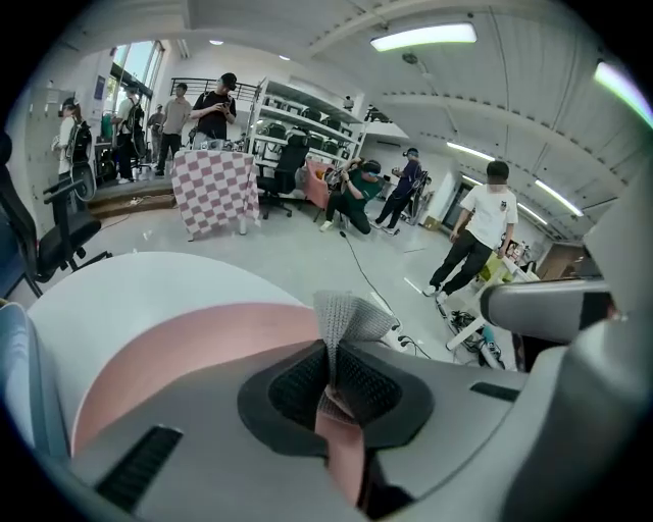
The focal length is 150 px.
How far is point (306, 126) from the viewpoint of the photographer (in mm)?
2083

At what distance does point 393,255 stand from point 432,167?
452.0 centimetres

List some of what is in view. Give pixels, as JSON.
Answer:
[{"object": "pink plate", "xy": [185, 353]}, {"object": "cloth", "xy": [346, 316]}]

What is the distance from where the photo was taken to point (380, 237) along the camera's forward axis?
2.527 meters

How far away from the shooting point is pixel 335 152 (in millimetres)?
2436

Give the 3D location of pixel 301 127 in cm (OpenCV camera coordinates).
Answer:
(-48.4, -242.7, 220.8)

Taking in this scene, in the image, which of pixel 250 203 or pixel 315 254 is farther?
pixel 315 254

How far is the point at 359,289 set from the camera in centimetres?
131.5

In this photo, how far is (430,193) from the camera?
4456 mm

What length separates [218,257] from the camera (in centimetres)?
109.8

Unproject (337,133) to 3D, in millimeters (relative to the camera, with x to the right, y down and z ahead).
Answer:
(143, -2201, 2136)

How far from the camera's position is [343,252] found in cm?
173.4

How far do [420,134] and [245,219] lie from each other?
5081 mm

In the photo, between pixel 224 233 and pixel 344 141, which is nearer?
pixel 224 233

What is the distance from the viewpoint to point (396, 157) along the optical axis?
4499mm

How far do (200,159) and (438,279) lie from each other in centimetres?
245.1

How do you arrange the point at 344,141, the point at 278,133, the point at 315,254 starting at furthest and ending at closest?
the point at 344,141
the point at 278,133
the point at 315,254

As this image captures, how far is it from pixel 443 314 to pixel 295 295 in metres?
1.439
